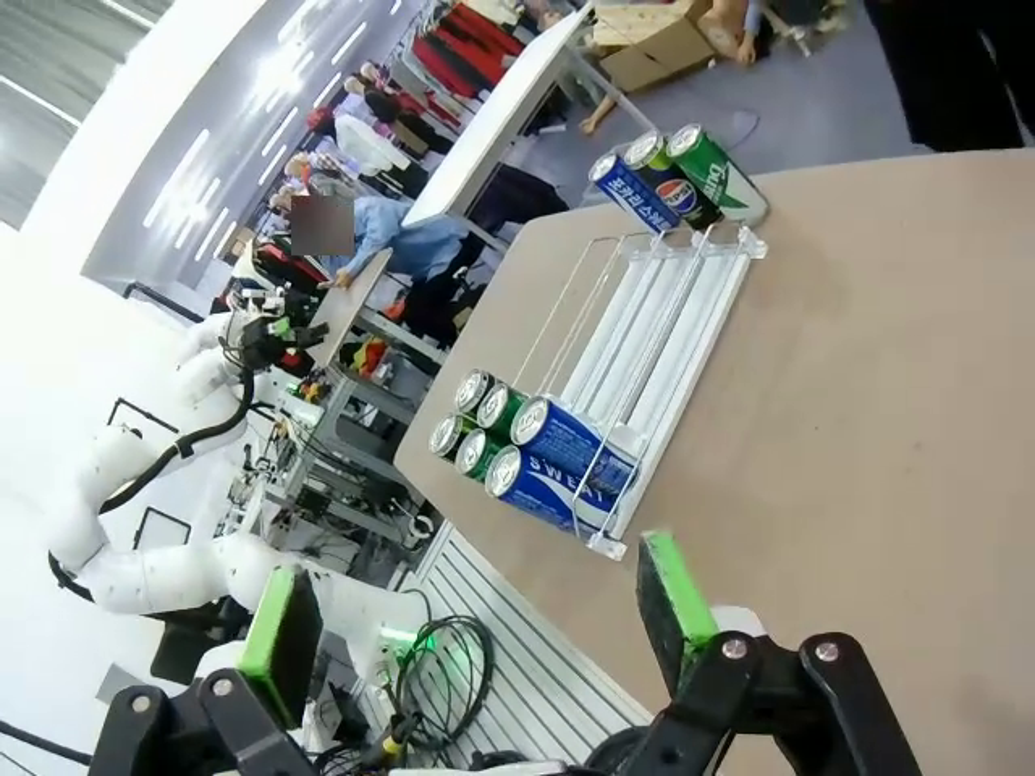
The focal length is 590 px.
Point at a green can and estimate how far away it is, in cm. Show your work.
Pixel: (479, 448)
Edge pixels: (465, 476), (488, 433)
Apparent size = √((488 − 465)² + (476 − 433)²) = 49 px
Physical size ≈ 5.0 cm
Depth = focal length × physical size / apparent size = 590 × 5.0 / 49 = 60.2 cm
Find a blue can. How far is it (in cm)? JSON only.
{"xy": [544, 429], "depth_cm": 53.2}
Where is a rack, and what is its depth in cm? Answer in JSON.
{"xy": [652, 330], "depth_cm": 69.2}
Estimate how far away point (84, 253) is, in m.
3.191
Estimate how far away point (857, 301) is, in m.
0.472
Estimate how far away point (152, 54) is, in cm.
315.5
